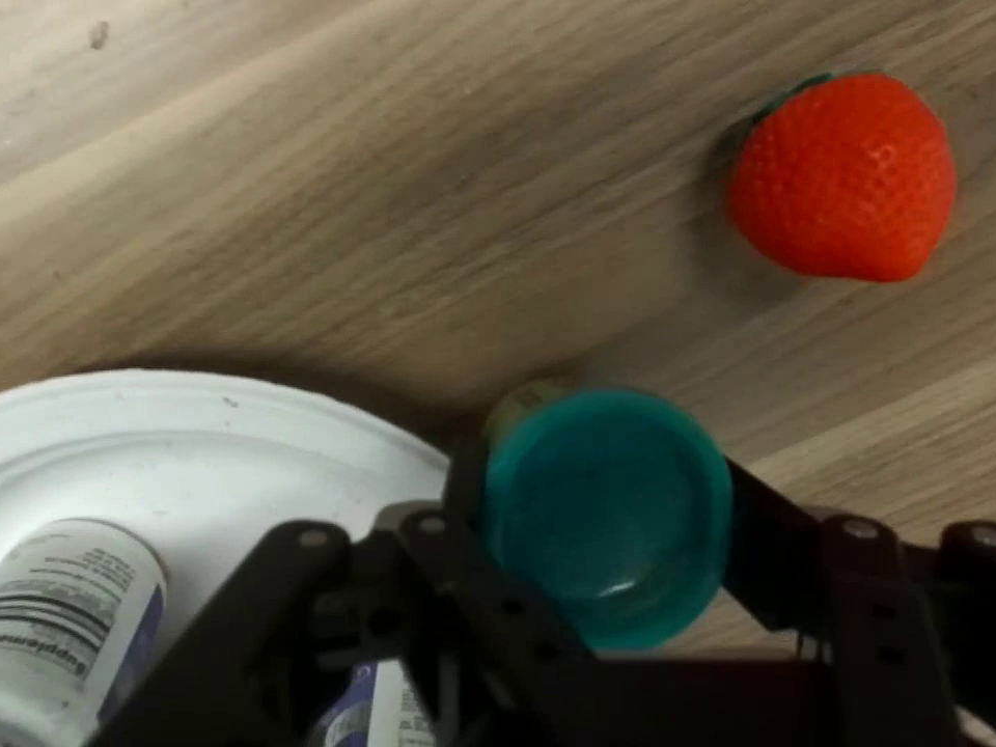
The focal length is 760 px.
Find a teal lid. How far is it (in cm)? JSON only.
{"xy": [606, 515], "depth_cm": 15.3}
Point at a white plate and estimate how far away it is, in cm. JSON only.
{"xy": [196, 458], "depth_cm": 21.2}
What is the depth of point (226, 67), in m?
0.18
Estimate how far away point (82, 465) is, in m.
0.21
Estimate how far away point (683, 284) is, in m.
0.20
